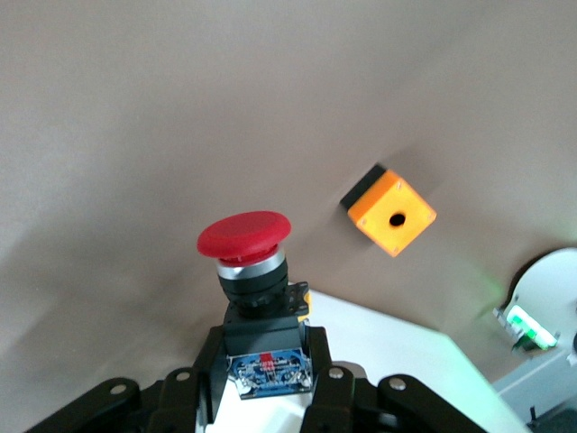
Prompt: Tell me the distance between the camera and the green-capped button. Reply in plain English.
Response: I can't see the green-capped button here.

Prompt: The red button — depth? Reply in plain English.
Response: From the viewpoint of this photo, the red button is 139 millimeters away.

